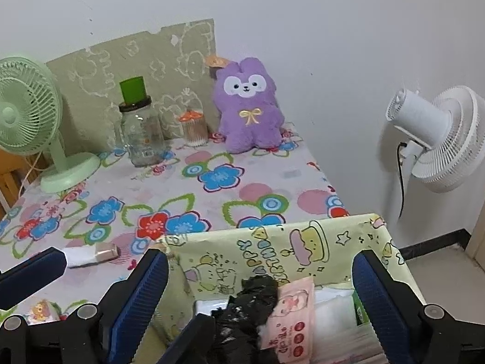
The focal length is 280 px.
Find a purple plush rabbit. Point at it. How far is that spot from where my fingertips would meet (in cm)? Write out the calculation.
Where the fingertips would meet: at (262, 257), depth ≈ 12.9 cm
Purple plush rabbit: at (252, 119), depth ≈ 56.9 cm
Ahead = object depth - fingertip depth = 56.9 - 12.9 = 44.0 cm
Right of the fingertips ≈ -1.5 cm
Down from the fingertips ≈ -15.6 cm
Straight-line distance = √(ahead² + right² + down²) = √(44.0² + (-1.5)² + (-15.6)²) = 46.7 cm
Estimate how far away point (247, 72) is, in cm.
60.5
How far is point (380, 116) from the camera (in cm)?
76.0
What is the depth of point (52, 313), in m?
0.239
